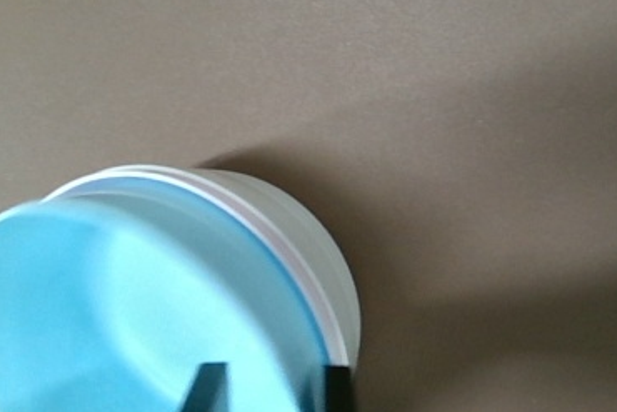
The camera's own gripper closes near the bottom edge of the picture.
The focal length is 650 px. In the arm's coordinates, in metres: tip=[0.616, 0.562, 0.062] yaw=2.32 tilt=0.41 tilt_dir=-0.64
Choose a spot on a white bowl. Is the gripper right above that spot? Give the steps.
White bowl: at (311, 251)
Going straight down, the gripper lands at: (353, 316)
Gap right in the image ≈ -0.004 m
Gap up in the image ≈ 0.030 m
Image right, in the arm's axes = (cos(yaw), sin(yaw)) = (cos(2.32), sin(2.32)) = (-0.681, 0.732)
Image up, in the arm's axes = (-sin(yaw), cos(yaw)) = (-0.732, -0.681)
Move = gap right · image right + gap up · image up = -0.004 · (-0.681, 0.732) + 0.030 · (-0.732, -0.681) = (-0.019, -0.023) m
Goal = tip + move = (0.616, 0.562) + (-0.019, -0.023) = (0.597, 0.539) m
Length of the move = √((-0.019)² + (-0.023)²) = 0.030 m
Lined up (within 0.02 m)? 0.030 ≥ 0.02, so no
